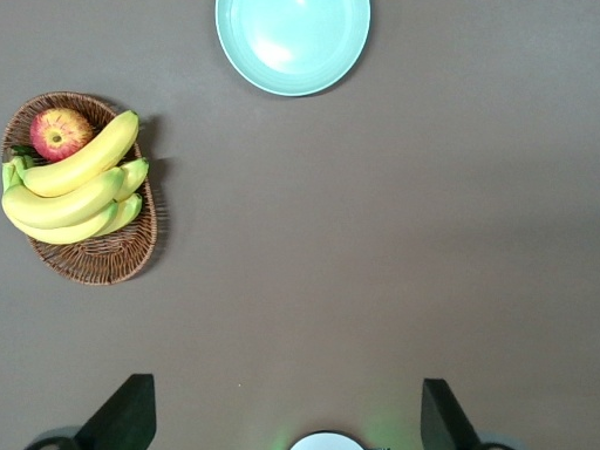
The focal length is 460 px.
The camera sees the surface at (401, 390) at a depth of 72.2 centimeters.
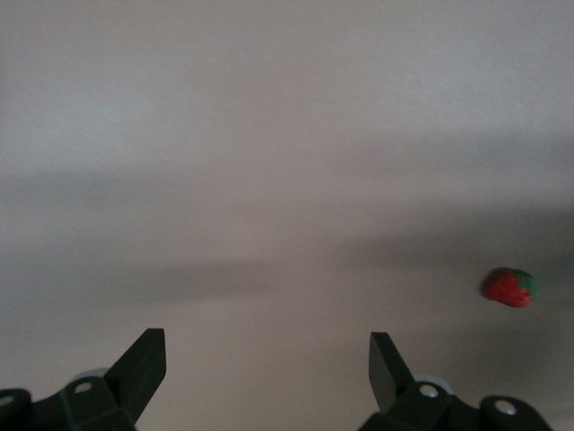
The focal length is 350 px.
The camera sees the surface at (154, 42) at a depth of 26.6 centimeters.
